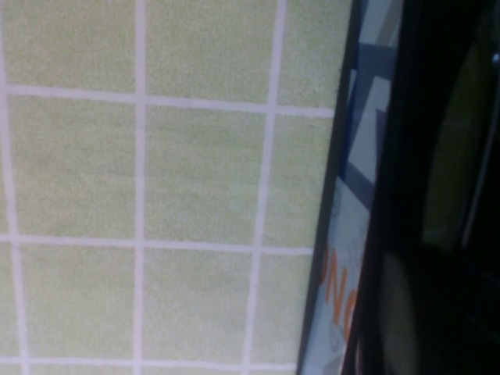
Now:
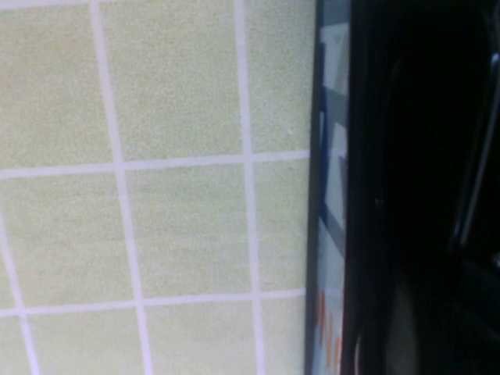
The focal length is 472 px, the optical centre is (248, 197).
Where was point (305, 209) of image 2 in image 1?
[318, 169]
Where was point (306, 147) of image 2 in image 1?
[330, 106]
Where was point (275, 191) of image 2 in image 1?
[292, 147]
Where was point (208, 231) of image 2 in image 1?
[220, 179]
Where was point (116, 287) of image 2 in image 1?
[118, 225]
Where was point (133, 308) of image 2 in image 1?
[132, 248]
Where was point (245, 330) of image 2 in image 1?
[241, 283]
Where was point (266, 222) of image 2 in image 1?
[279, 176]
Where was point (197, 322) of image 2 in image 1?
[194, 269]
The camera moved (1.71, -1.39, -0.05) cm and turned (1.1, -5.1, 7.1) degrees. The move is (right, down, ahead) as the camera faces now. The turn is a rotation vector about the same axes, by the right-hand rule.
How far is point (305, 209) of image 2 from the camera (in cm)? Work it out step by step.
Match in image 1: (318, 169)
Lens distortion: small
With the camera's turn undone = (318, 169) rotated by (-1.1, 5.1, -7.1) degrees = (358, 166)
Parallax in x = 358 − 305 = 53 px
Pixels from centre = 358 − 248 = 110 px
Depth = (focal length × move right − pixels from centre × move ahead) ÷ parallax = (472 × 1.71 − 110 × (-0.05)) ÷ 53 = (807.12 − (-5.5)) ÷ 53 = 812.62 ÷ 53 = 15.3 cm
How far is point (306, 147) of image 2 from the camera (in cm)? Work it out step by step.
Match in image 1: (330, 106)
Lens distortion: small
With the camera's turn undone = (330, 106) rotated by (-1.1, 5.1, -7.1) degrees = (362, 102)
Parallax in x = 362 − 306 = 56 px
Pixels from centre = 362 − 248 = 114 px
Depth = (focal length × move right − pixels from centre × move ahead) ÷ parallax = (472 × 1.71 − 114 × (-0.05)) ÷ 56 = (807.12 − (-5.7)) ÷ 56 = 812.82 ÷ 56 = 14.5 cm
